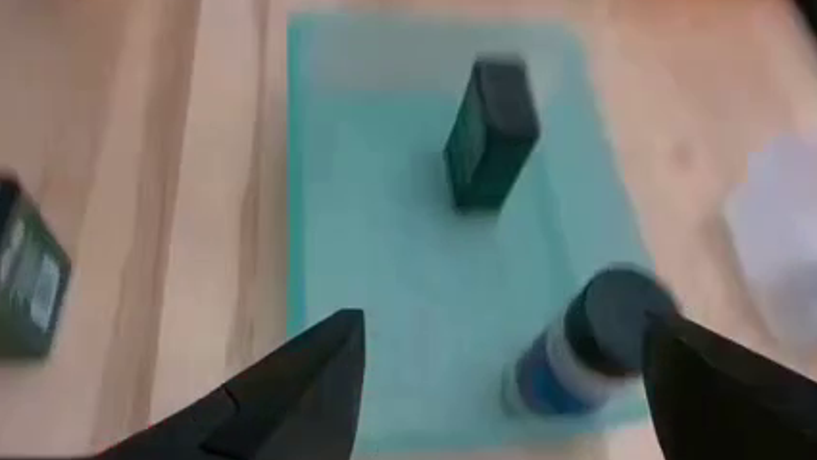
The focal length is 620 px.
What does the black-lidded jar at pixel 579,362 measure across?
Answer:
3.7 centimetres.
Depth estimate for the black-lidded jar at pixel 579,362, please.
Answer:
25.9 centimetres.
